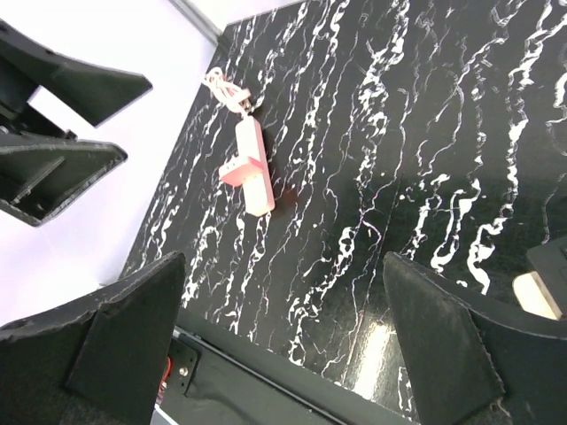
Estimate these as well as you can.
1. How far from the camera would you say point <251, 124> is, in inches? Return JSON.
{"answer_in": 25.3}
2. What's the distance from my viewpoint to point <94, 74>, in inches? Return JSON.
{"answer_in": 11.0}
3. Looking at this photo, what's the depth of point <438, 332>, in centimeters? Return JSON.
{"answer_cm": 9.8}
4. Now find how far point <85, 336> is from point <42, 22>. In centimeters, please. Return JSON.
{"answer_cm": 83.7}
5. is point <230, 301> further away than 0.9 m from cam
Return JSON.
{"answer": false}
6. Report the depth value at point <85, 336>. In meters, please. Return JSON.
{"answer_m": 0.077}
